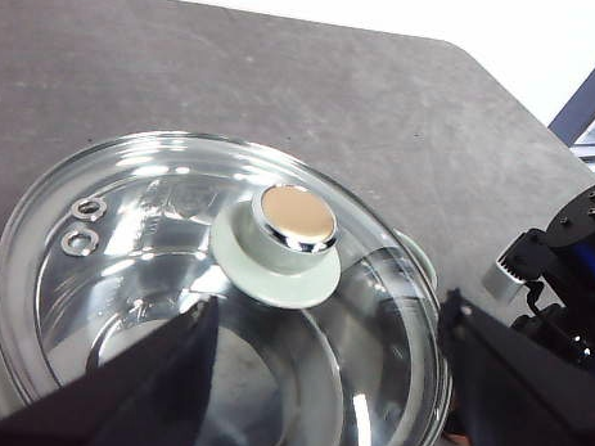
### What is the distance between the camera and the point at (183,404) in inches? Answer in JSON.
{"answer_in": 4.3}

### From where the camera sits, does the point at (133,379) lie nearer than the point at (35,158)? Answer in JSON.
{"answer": true}

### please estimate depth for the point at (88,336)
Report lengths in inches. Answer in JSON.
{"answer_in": 14.0}

